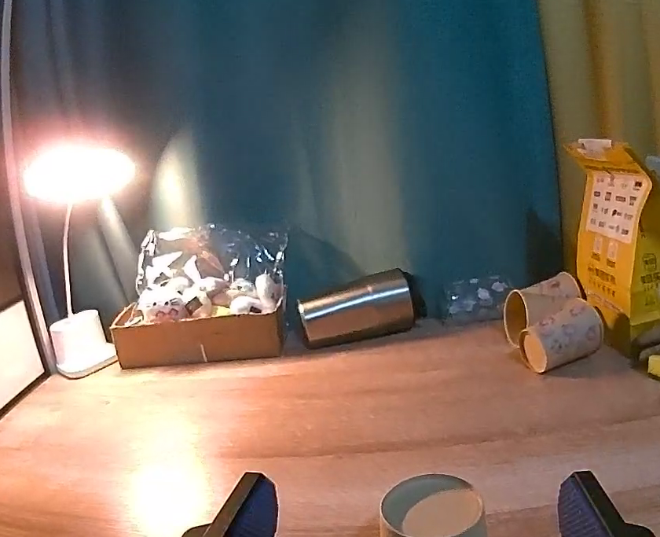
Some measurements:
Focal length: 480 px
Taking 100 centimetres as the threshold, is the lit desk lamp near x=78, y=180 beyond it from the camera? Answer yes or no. No
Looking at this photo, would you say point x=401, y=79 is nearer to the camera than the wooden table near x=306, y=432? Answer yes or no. No
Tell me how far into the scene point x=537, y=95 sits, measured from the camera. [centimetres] 65.2
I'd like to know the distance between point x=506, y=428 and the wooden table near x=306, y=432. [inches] 7.5
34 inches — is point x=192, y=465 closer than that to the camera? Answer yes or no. Yes
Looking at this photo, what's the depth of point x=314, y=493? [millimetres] 356
